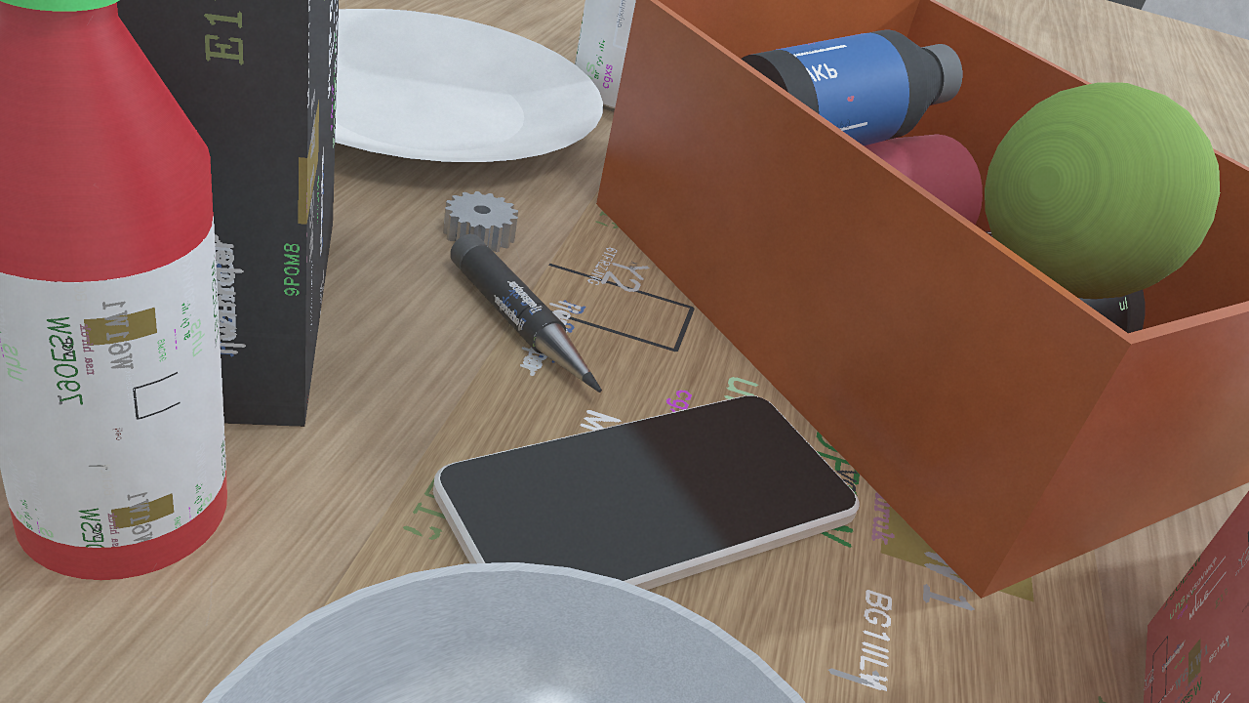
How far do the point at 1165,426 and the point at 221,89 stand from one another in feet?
1.127

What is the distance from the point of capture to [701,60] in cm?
47.7

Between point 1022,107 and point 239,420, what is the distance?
43.1 cm

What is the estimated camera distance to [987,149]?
1.921ft

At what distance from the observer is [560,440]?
15.86 inches

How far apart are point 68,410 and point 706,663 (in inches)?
7.39

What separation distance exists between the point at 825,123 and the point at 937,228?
71mm

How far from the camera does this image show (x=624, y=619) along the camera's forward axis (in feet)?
0.948

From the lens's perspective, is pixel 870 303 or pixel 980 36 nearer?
pixel 870 303

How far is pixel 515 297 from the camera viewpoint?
46.2 centimetres

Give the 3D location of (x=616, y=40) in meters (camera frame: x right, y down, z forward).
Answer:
(-0.005, -0.198, 0.657)

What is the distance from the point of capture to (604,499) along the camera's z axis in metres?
0.381

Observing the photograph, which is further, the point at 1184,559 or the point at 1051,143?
the point at 1184,559

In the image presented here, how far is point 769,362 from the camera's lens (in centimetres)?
47.3

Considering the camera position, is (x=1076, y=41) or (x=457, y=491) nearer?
(x=457, y=491)

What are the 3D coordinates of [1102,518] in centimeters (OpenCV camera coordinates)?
(18.7, 6.6, 40.6)

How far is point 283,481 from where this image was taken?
14.60 inches

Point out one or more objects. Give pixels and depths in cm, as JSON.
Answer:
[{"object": "plate", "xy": [455, 90], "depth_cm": 66.0}, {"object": "phone", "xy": [648, 495], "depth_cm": 38.8}]
